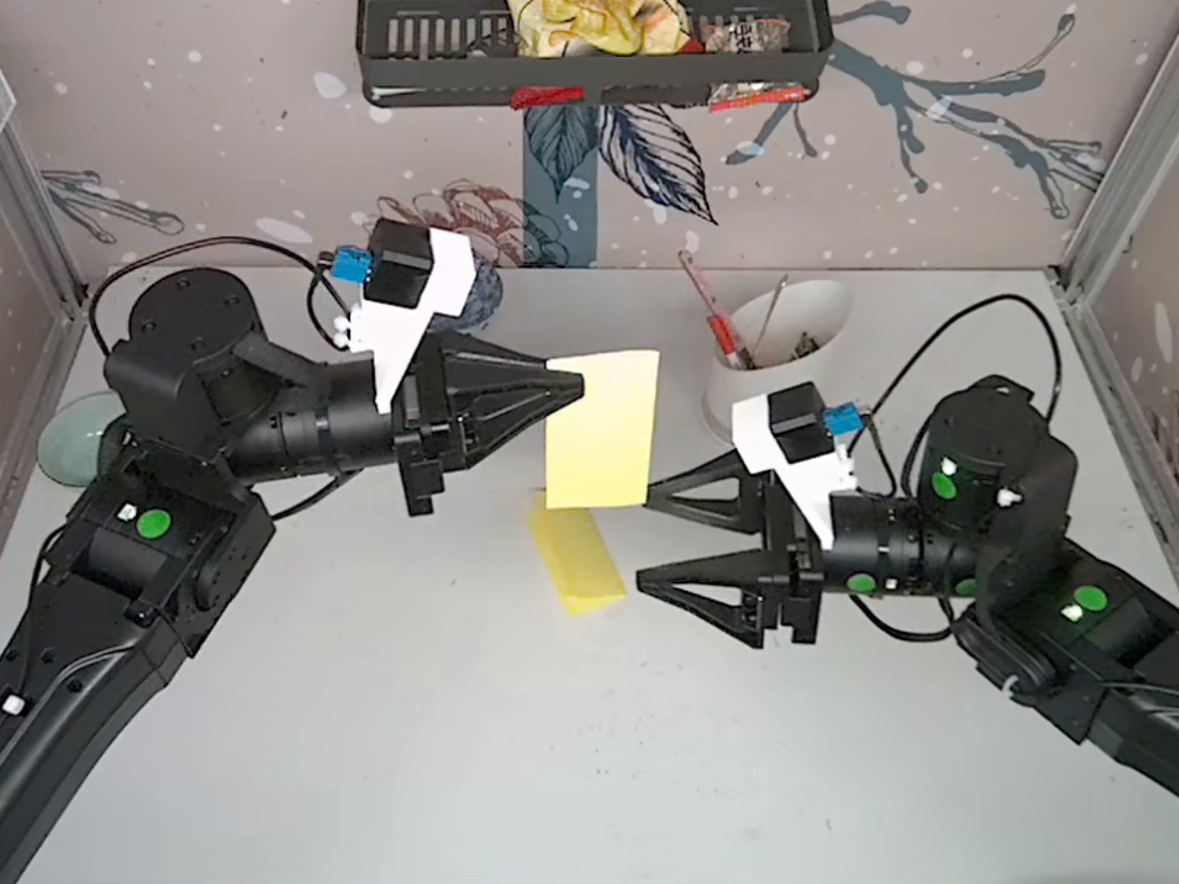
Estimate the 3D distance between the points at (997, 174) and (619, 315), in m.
0.459
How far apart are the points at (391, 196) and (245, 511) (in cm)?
74.5
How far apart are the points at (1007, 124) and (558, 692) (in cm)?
78.0
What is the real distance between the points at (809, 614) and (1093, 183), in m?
0.863
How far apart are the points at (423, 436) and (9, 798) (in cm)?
23.0
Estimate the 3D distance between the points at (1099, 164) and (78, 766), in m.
1.185
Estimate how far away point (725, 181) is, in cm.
120.6
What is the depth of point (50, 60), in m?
1.066
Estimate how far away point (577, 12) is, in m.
0.881
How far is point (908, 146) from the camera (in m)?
1.185
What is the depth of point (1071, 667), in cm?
52.2
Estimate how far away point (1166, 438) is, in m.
1.134
